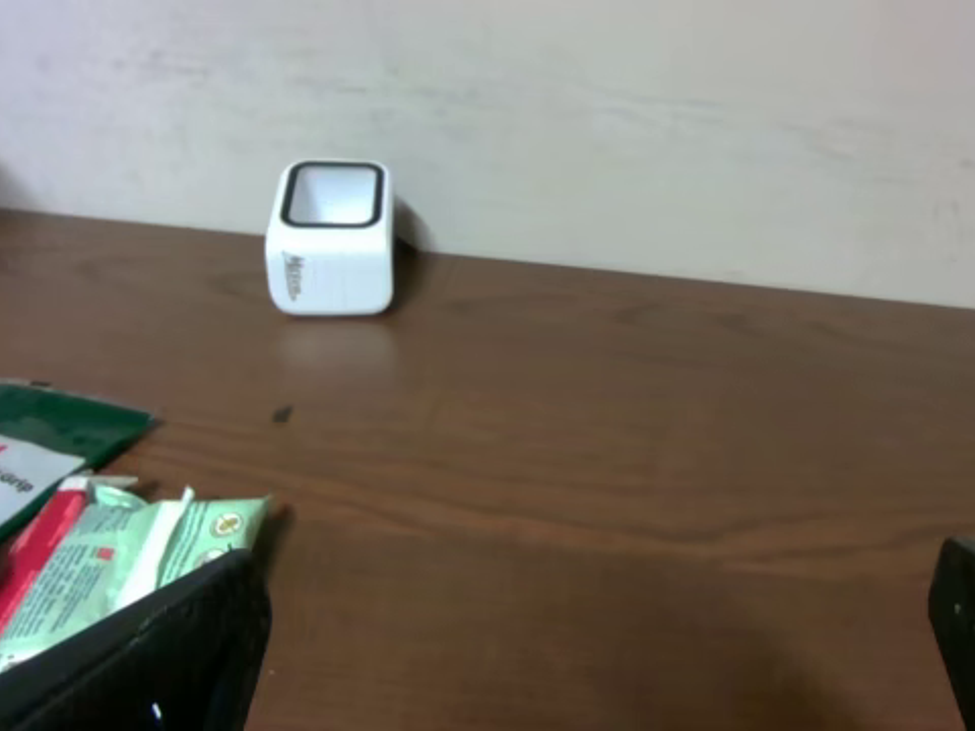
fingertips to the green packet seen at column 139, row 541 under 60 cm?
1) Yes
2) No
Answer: 1
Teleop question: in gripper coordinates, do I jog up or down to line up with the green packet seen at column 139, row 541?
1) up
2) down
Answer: 2
